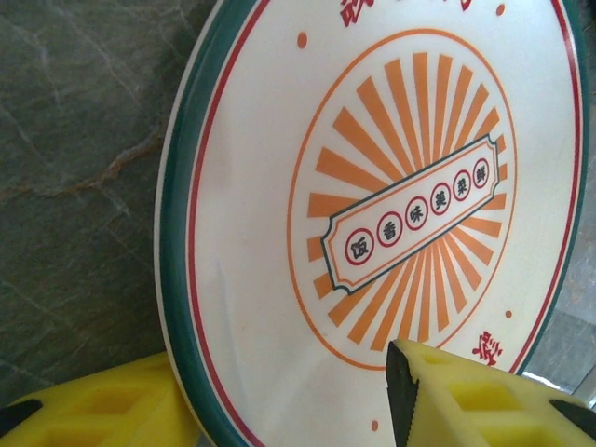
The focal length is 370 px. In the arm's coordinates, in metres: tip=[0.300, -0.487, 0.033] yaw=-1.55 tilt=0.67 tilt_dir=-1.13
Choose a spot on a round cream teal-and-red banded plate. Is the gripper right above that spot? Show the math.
Round cream teal-and-red banded plate: at (373, 162)
Spot straight below the gripper: (289, 353)
Offset right in the picture ~ 0.031 m
Offset up in the picture ~ 0.049 m
Picture right, in the arm's axes = (cos(yaw), sin(yaw)) = (cos(-1.55), sin(-1.55)) = (0.021, -1.000)
Picture up, in the arm's axes = (-sin(yaw), cos(yaw)) = (1.000, 0.021)
Move = offset right * picture right + offset up * picture up = 0.031 * (0.021, -1.000) + 0.049 * (1.000, 0.021) = (0.050, -0.030) m
New position = tip + move = (0.300, -0.487) + (0.050, -0.030) = (0.350, -0.517) m
Distance to move = sqrt(0.050**2 + (-0.030)**2) = 0.058 m
Lined up (within 0.02 m)? 0.058 >= 0.02, so no
